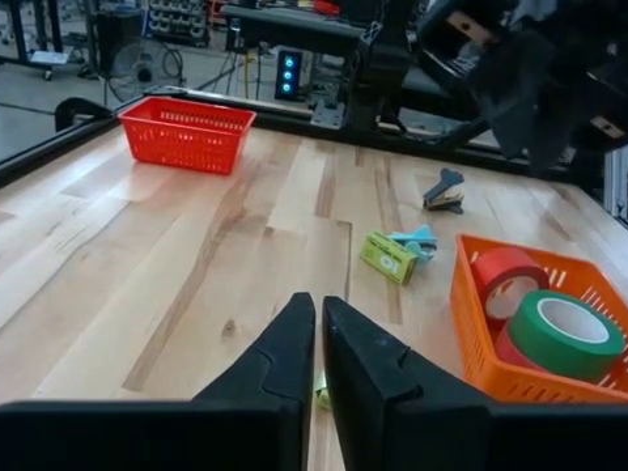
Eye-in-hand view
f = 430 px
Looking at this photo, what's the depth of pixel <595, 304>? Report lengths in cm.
32.0
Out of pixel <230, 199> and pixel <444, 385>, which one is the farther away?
pixel <230, 199>
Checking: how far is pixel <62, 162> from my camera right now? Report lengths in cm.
44.3
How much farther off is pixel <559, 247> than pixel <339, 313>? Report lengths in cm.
33.1
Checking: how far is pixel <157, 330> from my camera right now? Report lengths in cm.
26.8
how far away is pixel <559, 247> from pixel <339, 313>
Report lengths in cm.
40.3
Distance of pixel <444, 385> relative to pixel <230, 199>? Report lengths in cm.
37.9
